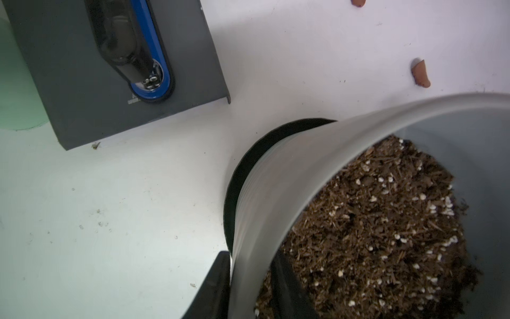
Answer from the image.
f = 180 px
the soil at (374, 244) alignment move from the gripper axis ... 11.6 cm to the right, 5.6 cm down
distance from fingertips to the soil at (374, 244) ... 14.0 cm
